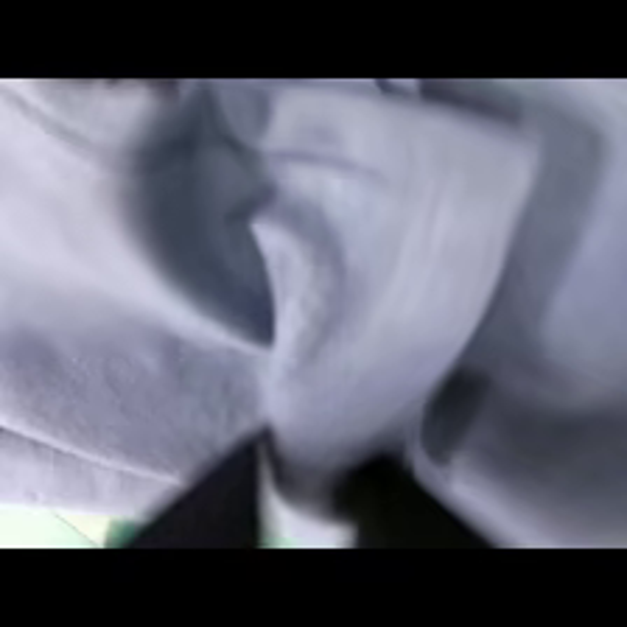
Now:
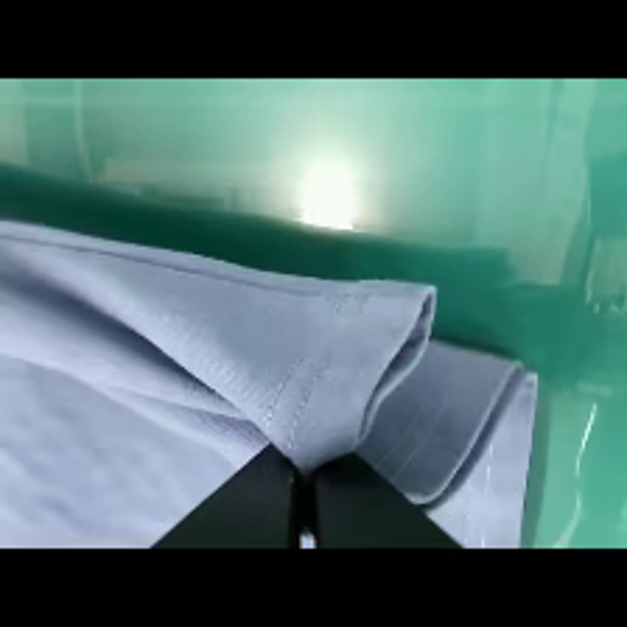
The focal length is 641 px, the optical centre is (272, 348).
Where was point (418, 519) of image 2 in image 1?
on the gripper
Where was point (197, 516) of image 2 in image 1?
on the gripper
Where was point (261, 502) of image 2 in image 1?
on the gripper
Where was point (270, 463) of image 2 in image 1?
on the gripper
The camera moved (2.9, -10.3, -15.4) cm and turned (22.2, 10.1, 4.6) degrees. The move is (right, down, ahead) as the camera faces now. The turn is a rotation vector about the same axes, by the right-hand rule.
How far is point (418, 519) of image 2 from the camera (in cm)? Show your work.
Match in image 1: it moves with the camera, so can't triangulate
Depth by eye ≈ 11.3 cm
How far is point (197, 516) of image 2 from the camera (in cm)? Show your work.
Match in image 1: it moves with the camera, so can't triangulate
Depth by eye ≈ 11.4 cm
